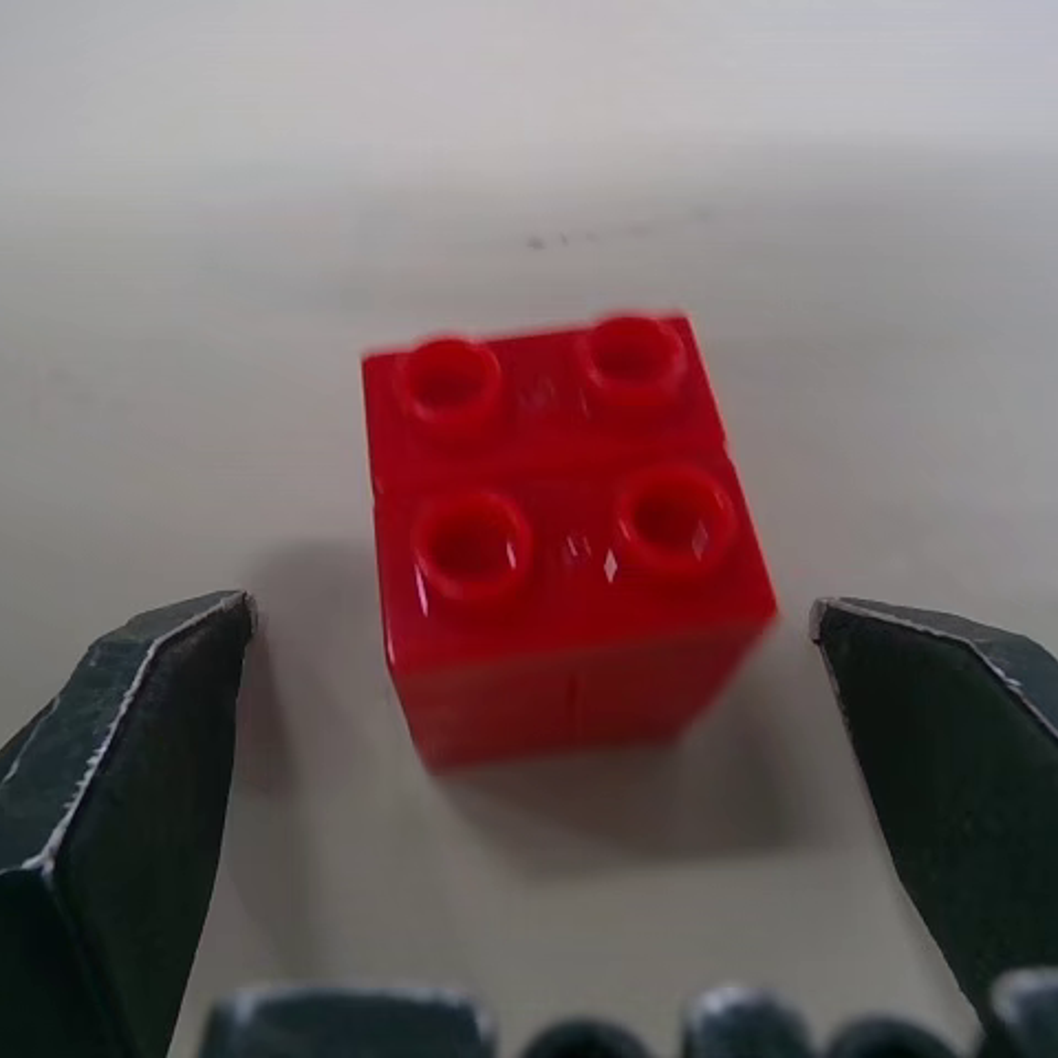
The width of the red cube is 3.4 cm.
